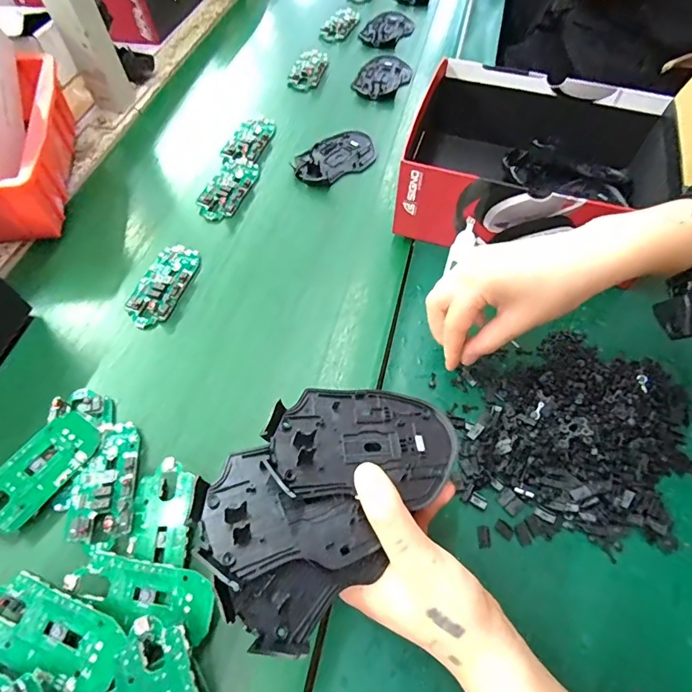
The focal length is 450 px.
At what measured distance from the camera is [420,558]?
0.756 feet

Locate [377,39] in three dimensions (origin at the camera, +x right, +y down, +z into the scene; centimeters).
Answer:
(5.0, -48.3, 70.1)

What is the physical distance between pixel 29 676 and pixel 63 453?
0.464ft

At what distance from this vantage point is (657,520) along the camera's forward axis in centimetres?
32.0

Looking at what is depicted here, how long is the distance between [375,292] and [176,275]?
0.201 meters

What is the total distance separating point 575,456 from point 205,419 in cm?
29.6

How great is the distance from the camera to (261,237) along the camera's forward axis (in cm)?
47.8

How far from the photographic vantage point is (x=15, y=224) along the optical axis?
451mm

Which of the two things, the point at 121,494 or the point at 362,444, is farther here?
the point at 121,494

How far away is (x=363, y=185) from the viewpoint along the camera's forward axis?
0.527 meters

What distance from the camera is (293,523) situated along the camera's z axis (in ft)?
0.792

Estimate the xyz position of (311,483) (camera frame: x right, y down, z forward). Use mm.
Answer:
(-19, 77, 250)

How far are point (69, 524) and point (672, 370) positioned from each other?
49.5cm

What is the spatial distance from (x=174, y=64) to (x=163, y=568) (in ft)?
2.268

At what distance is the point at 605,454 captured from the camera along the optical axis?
1.107 ft

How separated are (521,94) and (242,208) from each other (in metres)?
0.335

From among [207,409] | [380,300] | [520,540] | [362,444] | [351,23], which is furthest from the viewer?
[351,23]

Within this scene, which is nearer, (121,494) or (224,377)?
(121,494)

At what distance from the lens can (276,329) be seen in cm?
41.0

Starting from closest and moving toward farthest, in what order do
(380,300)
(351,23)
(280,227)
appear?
1. (380,300)
2. (280,227)
3. (351,23)

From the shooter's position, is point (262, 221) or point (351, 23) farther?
point (351, 23)

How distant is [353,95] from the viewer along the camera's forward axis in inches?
24.70

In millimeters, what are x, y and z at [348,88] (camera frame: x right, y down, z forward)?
(3, -370, 640)
